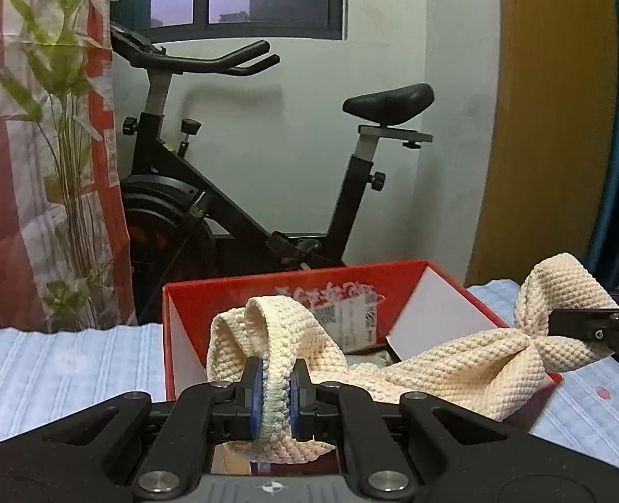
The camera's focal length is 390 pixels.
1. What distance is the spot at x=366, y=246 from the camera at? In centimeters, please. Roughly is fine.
142 centimeters.
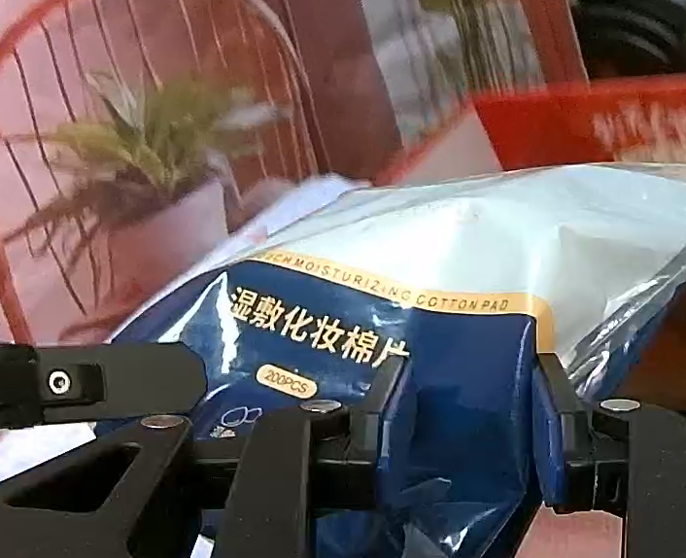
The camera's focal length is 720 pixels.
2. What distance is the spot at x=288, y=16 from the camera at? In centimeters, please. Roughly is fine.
78 centimeters.
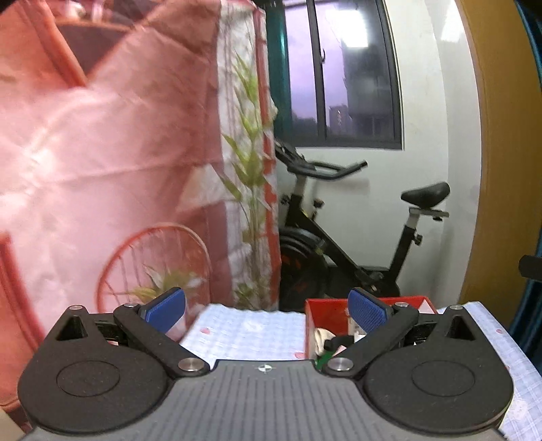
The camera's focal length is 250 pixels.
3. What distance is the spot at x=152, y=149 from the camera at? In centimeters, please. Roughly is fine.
53 centimeters.
